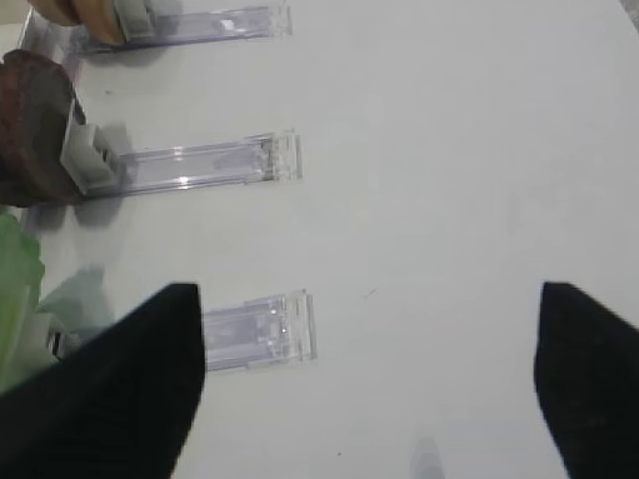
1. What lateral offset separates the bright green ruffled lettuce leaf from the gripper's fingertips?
Left 171 millimetres.
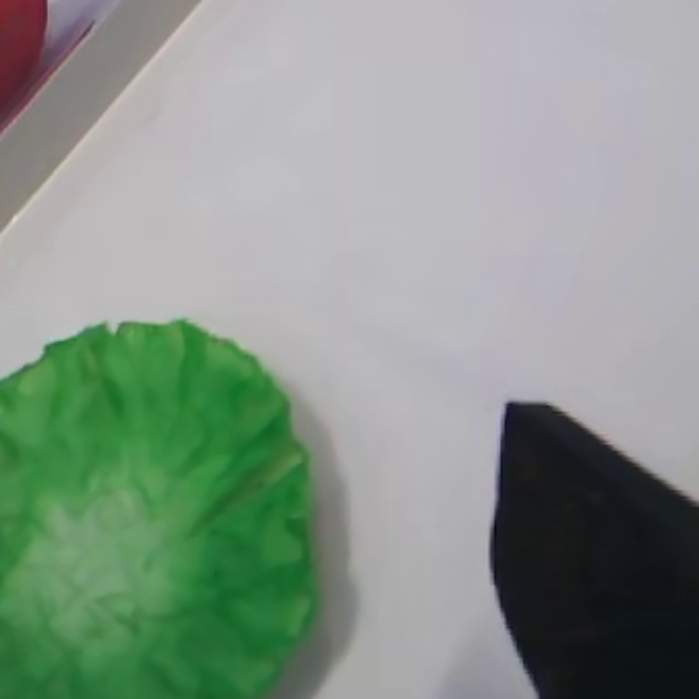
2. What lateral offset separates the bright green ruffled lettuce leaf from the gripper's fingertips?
Left 24 millimetres.
